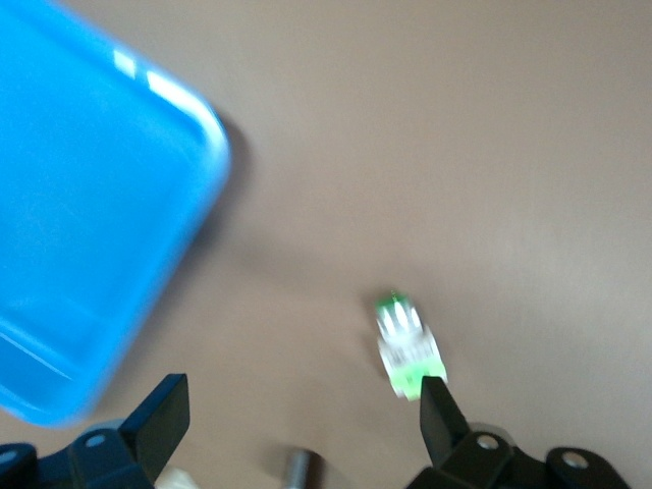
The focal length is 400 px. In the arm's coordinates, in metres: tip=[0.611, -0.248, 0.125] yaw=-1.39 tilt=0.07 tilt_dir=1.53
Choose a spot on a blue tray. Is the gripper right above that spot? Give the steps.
Blue tray: pixel (114, 153)
Where the gripper would land: (326, 321)
Error right in the picture ≈ -0.152 m
Error up in the picture ≈ 0.124 m
Picture right, in the arm's axes = (cos(yaw), sin(yaw)) = (cos(-1.39), sin(-1.39)) = (0.180, -0.984)
Picture up, in the arm's axes = (-sin(yaw), cos(yaw)) = (0.984, 0.180)
Move = error right × picture right + error up × picture up = -0.152 × (0.180, -0.984) + 0.124 × (0.984, 0.180) = (0.095, 0.172) m
Goal = tip + move = (0.611, -0.248) + (0.095, 0.172) = (0.706, -0.076) m
Length of the move = √(0.095² + 0.172²) = 0.196 m
Lined up (within 0.02 m)? 0.196 ≥ 0.02, so no
